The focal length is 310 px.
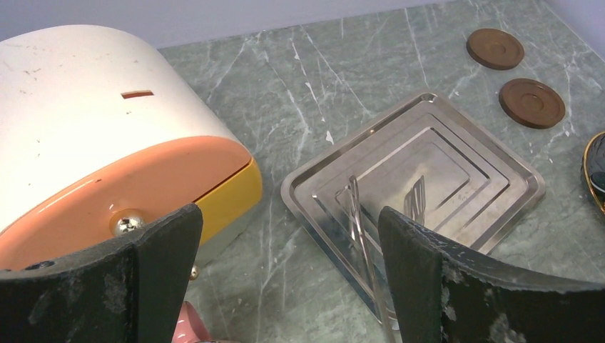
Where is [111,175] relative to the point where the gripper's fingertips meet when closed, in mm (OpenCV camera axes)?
(-112, -16, 41)

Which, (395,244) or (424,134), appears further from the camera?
(424,134)

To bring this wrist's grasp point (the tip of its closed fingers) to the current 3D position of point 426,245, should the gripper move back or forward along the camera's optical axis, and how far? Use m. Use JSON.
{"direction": "back", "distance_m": 0.055}

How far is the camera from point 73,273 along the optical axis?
67mm

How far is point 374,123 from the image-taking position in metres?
0.519

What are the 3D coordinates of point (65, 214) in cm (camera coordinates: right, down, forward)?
(-14.4, 2.5, 18.6)

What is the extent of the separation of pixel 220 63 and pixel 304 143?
0.782 ft

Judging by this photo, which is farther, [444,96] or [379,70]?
[379,70]

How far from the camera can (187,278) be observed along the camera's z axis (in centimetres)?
13.1

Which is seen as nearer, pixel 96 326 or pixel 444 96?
pixel 96 326

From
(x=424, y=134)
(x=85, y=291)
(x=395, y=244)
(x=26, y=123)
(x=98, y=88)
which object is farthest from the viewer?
(x=424, y=134)

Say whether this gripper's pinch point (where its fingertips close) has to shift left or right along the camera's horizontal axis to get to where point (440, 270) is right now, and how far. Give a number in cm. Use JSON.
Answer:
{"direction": "right", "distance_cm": 4.4}

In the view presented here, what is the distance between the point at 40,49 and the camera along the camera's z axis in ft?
0.790

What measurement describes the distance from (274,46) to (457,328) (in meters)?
0.615

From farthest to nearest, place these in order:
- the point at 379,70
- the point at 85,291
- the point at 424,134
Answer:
the point at 379,70, the point at 424,134, the point at 85,291

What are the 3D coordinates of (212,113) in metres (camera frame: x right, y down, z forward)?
(-0.082, -0.055, 0.284)

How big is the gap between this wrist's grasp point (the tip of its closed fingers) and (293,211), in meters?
0.293

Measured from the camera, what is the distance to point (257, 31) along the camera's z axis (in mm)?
629

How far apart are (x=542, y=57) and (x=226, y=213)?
70.2 cm

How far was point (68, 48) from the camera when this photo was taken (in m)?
0.246

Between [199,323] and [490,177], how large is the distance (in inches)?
18.21

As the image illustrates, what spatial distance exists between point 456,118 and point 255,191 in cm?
39.7

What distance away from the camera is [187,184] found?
0.792 feet

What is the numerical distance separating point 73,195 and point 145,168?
0.138ft

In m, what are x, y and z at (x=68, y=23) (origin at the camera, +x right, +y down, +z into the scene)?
(-0.402, -0.257, 0.523)

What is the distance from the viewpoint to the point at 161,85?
255 millimetres

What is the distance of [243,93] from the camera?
55.0 cm
